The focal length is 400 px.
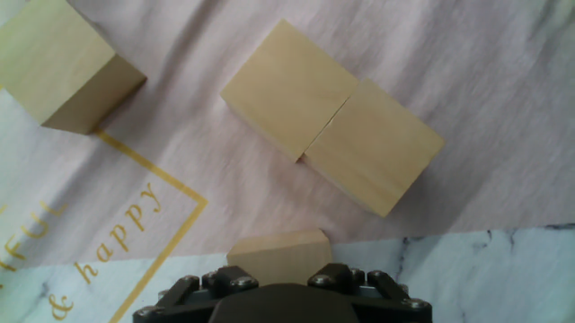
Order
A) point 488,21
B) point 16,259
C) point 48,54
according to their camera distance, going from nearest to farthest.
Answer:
point 48,54 → point 16,259 → point 488,21

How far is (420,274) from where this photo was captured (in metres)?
0.29

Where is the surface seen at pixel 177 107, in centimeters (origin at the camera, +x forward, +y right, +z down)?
(29.2, -8.1, -3.7)

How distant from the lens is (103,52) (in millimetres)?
236

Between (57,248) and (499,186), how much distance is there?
0.32 meters

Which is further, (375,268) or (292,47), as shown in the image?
(375,268)

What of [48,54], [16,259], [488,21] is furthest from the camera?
[488,21]

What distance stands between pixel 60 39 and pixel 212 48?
0.10 metres

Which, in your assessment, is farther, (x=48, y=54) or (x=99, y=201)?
(x=99, y=201)

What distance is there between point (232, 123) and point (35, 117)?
120 mm

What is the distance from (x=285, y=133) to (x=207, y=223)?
9.7 cm

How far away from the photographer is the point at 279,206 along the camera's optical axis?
29.0cm

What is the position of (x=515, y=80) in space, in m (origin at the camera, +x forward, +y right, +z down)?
(0.301, 0.166, -0.057)

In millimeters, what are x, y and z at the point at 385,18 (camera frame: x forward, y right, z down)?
(301, 71, -103)

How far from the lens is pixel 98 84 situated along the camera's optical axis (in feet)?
0.81

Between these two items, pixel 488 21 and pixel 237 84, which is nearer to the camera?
pixel 237 84

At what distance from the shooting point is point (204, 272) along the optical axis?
0.940 ft

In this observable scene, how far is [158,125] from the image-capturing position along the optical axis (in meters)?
0.29

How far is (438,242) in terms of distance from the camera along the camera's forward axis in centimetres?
29.2

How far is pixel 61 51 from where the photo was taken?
236 millimetres

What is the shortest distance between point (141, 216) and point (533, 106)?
0.968ft

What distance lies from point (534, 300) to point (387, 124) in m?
0.18

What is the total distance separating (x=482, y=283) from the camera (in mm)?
292
